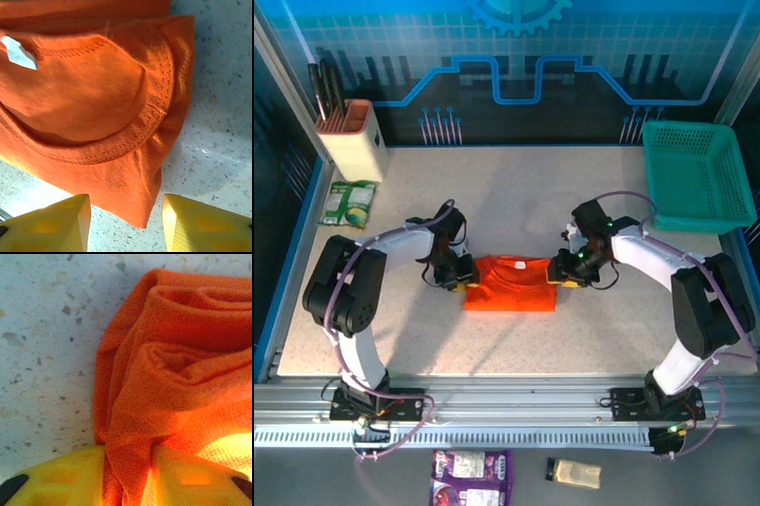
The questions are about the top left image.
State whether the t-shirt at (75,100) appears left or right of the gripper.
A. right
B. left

B. left

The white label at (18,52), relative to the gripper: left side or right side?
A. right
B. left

B. left

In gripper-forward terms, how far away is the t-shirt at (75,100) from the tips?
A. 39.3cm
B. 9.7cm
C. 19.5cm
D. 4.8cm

D. 4.8cm

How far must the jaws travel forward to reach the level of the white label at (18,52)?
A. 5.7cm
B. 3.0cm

A. 5.7cm

